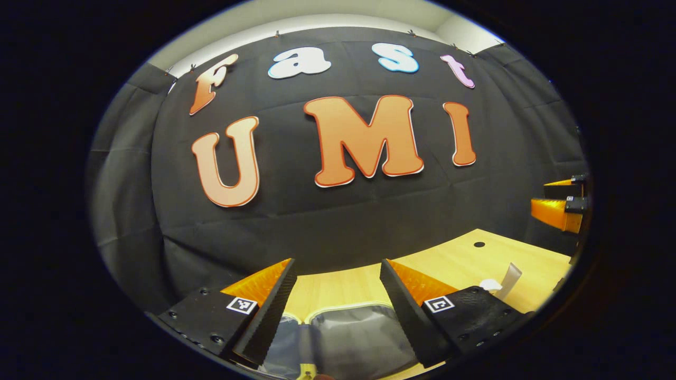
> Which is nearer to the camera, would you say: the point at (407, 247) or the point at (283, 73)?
It looks like the point at (283, 73) is nearer.
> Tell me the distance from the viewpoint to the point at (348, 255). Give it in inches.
Depth: 25.8 inches.
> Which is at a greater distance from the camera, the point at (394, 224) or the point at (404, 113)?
The point at (394, 224) is deeper.
